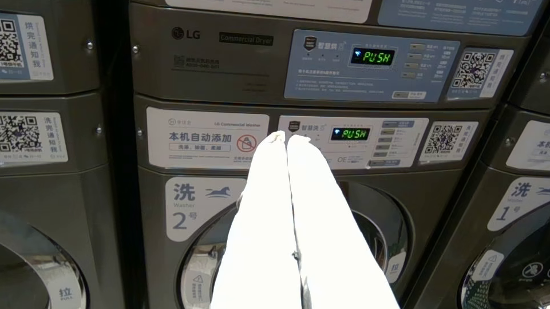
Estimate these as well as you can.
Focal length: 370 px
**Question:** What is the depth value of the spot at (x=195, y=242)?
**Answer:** approximately 72.7 centimeters

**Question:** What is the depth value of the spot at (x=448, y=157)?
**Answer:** approximately 76.5 centimeters

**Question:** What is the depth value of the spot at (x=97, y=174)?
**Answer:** approximately 62.5 centimeters

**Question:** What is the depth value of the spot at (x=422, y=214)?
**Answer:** approximately 84.2 centimeters

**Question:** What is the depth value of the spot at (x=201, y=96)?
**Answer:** approximately 56.5 centimeters

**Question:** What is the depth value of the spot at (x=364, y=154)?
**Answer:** approximately 69.1 centimeters

